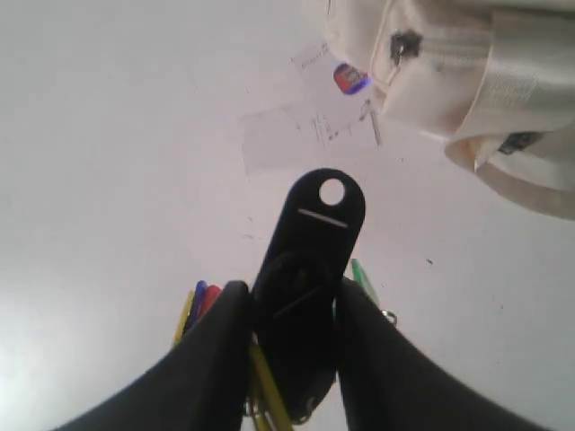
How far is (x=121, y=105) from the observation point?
40.0 cm

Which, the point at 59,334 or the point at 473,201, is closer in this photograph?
the point at 473,201

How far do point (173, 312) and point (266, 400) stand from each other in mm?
330

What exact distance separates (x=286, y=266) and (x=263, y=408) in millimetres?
33

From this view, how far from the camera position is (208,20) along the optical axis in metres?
0.368

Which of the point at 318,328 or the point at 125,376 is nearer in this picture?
the point at 318,328

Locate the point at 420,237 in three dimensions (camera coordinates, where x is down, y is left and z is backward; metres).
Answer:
(0.032, -0.102, -0.339)

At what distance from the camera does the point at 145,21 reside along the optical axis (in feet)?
1.261

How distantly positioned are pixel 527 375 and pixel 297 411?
28.8 cm

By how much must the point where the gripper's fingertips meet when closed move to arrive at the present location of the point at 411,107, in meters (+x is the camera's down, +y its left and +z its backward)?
(-0.073, -0.057, -0.088)

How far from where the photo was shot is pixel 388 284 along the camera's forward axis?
0.351 m

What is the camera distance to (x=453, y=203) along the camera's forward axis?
1.082 ft

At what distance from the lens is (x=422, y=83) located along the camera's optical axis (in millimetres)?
183

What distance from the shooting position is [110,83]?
401 millimetres

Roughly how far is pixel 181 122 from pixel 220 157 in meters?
0.047

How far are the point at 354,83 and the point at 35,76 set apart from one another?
0.302 meters

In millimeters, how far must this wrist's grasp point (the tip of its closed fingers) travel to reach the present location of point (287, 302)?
10

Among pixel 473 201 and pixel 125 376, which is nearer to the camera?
pixel 473 201

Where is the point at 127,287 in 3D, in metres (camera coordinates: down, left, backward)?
(0.087, 0.150, -0.420)

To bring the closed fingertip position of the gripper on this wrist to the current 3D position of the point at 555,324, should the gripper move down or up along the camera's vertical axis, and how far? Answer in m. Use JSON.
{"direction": "down", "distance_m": 0.060}

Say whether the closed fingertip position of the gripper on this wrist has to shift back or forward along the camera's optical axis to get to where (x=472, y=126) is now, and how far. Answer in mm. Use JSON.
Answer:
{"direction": "forward", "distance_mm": 79}

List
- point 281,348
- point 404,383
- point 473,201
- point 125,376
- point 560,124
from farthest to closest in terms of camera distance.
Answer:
point 125,376 > point 473,201 > point 560,124 > point 281,348 > point 404,383

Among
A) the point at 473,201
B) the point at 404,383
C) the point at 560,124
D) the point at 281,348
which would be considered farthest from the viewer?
the point at 473,201

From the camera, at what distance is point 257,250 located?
1.243 feet

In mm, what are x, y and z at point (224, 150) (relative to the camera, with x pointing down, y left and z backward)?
(-39, 53, -377)

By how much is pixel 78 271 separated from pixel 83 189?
81mm

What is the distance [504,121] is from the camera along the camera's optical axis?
19.1cm
